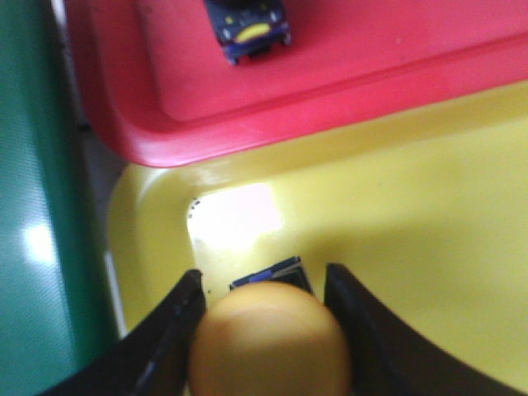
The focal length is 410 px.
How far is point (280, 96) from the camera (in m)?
0.187
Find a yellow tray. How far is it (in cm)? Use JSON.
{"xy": [411, 197], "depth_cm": 18.2}
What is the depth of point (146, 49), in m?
0.195
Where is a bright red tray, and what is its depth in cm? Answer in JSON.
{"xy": [167, 103], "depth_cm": 19.3}
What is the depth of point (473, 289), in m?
0.178
